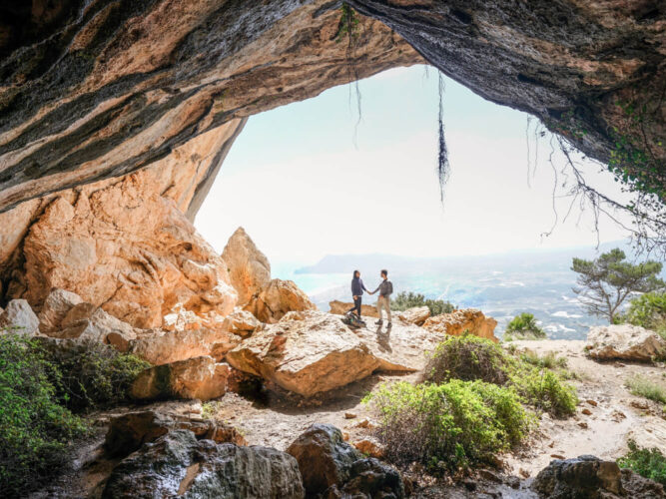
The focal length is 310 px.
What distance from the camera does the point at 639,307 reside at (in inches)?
538

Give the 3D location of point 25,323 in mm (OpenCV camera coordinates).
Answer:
(-7635, 1911, 9197)

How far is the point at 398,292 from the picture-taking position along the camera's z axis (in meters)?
26.0

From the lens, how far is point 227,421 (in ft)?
23.4

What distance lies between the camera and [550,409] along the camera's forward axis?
642cm

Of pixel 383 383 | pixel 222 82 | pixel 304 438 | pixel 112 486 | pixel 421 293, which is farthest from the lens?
pixel 421 293

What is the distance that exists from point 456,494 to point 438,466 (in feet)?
1.52

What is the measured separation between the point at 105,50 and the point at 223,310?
1188cm

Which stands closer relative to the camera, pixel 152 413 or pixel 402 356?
pixel 152 413

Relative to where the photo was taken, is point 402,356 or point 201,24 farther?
point 402,356

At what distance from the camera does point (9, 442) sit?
13.7 ft

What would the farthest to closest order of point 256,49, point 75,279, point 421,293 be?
point 421,293
point 75,279
point 256,49

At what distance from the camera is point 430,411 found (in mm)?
5140

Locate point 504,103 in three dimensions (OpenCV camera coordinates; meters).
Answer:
(3.53, -2.96, 5.84)

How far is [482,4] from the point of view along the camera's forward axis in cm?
351

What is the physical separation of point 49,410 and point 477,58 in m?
8.44

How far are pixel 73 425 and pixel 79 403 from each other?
1876 mm

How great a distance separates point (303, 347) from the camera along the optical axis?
8.68 m

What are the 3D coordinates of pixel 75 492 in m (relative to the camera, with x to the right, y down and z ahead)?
(-2.94, 2.86, 4.15)

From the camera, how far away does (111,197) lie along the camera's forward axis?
13.5m

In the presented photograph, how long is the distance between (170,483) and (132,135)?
6391 millimetres

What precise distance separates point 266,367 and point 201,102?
6884 mm

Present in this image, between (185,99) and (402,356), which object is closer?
(185,99)
